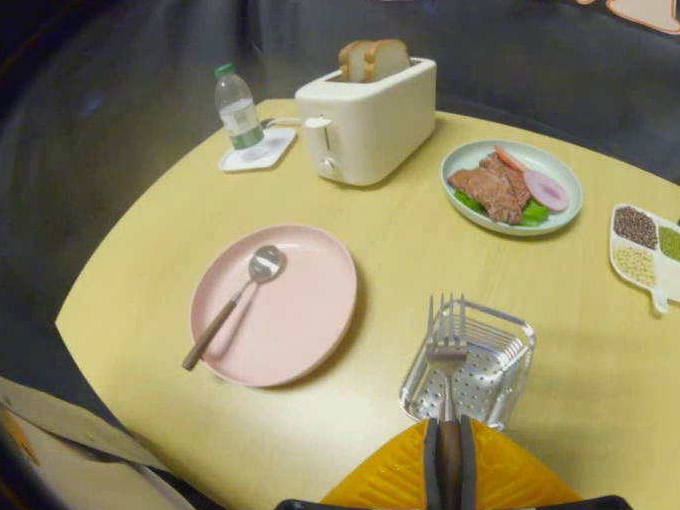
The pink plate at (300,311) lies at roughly 15in from the camera.
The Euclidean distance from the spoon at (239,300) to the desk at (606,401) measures 17in.
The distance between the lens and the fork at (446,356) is 7in.
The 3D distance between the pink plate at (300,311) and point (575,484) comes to 14in.
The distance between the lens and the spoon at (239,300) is 16in.
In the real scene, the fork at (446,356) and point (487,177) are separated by 13in, point to point.
